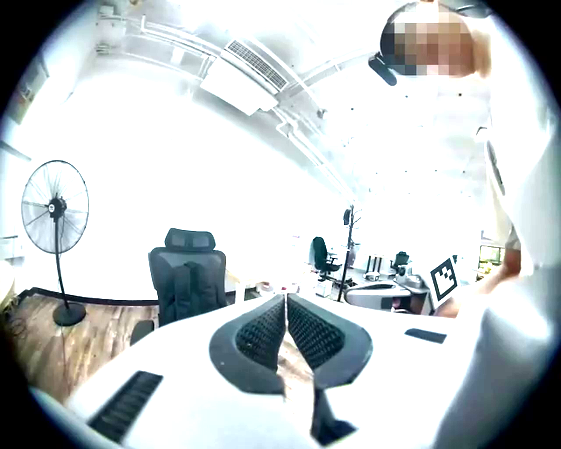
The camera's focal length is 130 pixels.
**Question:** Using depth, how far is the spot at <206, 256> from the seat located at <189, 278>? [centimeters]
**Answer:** Just about 32 centimetres.

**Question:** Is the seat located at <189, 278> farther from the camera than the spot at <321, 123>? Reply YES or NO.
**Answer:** NO.

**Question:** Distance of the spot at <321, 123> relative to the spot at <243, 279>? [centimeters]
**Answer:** That's roughly 333 centimetres.

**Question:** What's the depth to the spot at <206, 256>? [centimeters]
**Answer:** The camera is 89 centimetres from the spot at <206, 256>.

